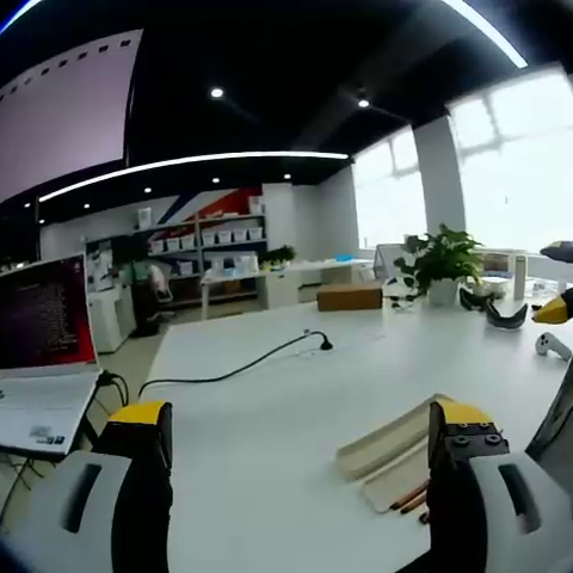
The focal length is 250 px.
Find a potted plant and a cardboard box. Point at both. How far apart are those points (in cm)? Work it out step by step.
Potted plant: pixel (447, 259), depth ≈ 98.7 cm
Cardboard box: pixel (333, 297), depth ≈ 115.0 cm
Difference in the image plane ≈ 52.1 cm
Depth difference = 115.0 - 98.7 = 16.3 cm
Distance = √(difference in the image plane² + depth difference²) = √(52.1² + 16.3²) = 54.6 cm
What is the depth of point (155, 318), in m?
3.977
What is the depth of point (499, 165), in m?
1.894
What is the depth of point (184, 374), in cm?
62.7
